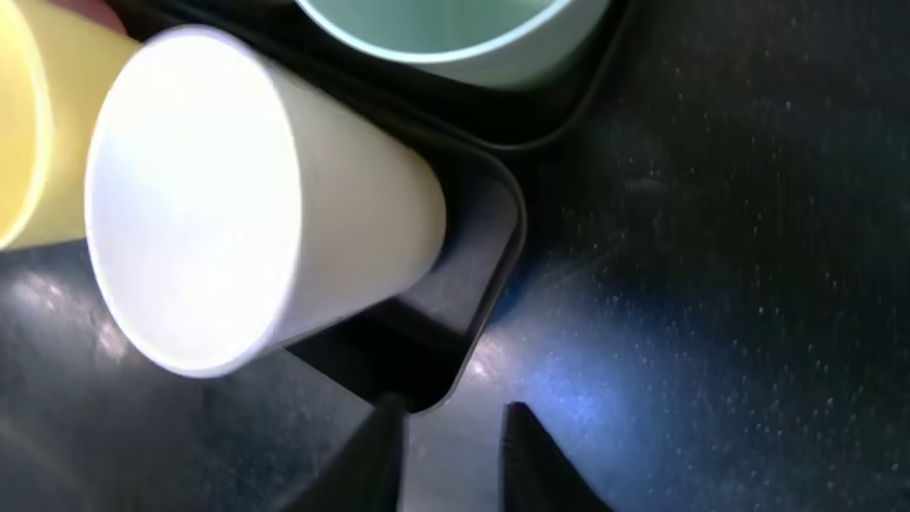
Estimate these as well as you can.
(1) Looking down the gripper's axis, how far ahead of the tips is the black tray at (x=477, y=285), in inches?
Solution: 4 in
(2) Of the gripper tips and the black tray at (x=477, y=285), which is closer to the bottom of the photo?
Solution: the gripper tips
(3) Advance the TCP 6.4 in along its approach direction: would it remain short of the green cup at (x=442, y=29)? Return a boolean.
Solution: false
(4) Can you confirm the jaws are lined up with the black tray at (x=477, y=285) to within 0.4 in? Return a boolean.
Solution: false
